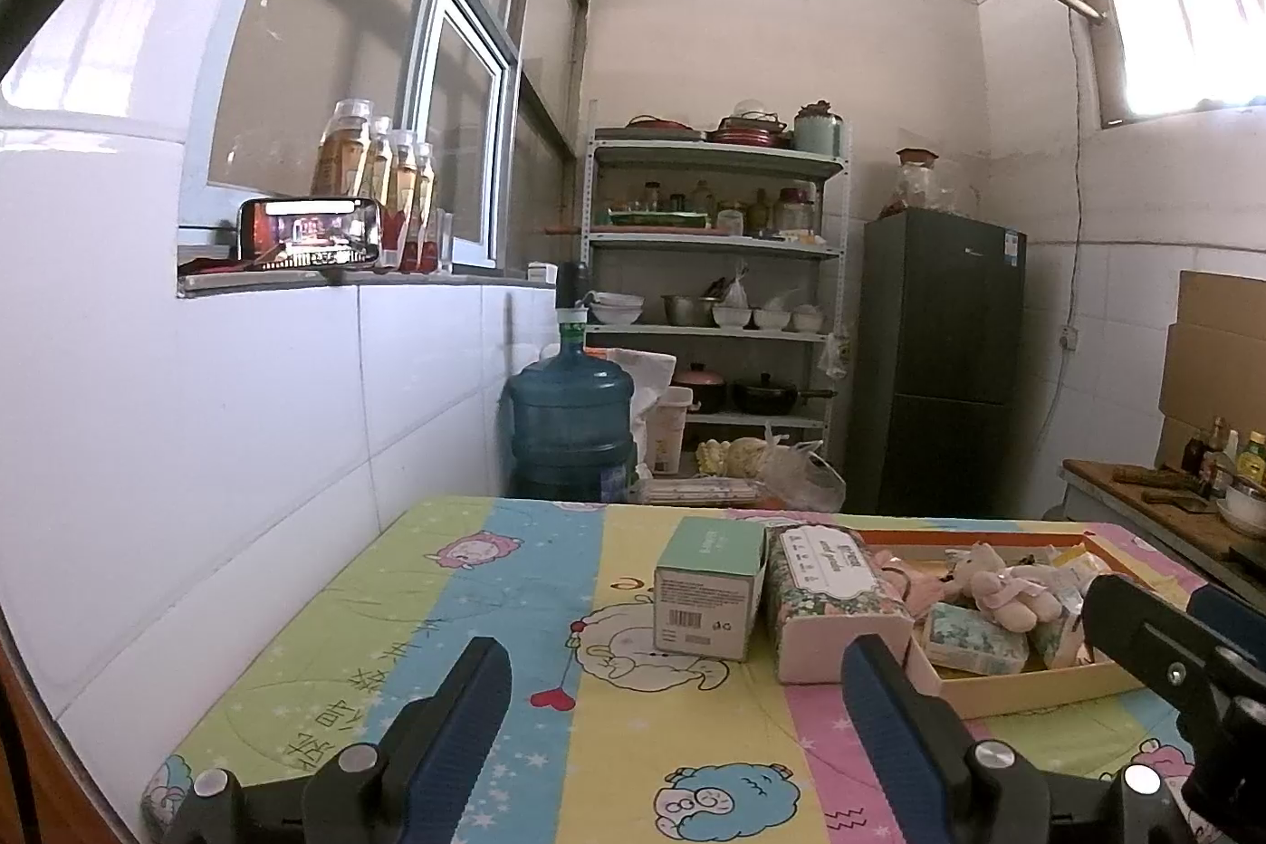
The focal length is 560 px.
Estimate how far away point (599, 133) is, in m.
1.757
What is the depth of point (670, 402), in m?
1.554
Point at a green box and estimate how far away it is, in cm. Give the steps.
Pixel: (707, 602)
Edge pixels: (654, 579), (761, 592)
Size in the image = √((761 - 654)² + (592 - 579)²) = 108 px
True size ≈ 6.8 cm
Distance from the camera = focal length · true size / size in the image = 560 · 6.8 / 108 = 35.3 cm
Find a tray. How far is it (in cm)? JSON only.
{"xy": [1031, 688], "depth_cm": 28.8}
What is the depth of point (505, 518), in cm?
57.1
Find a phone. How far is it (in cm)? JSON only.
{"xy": [310, 229], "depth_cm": 37.1}
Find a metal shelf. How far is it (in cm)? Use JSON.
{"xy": [712, 331], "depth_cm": 201.4}
